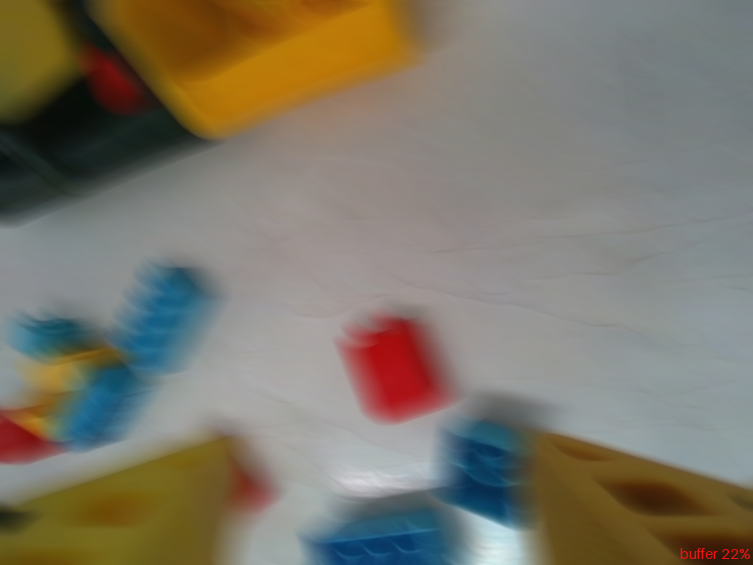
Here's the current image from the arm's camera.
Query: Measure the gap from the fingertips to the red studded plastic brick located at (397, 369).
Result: It measures 117 mm.
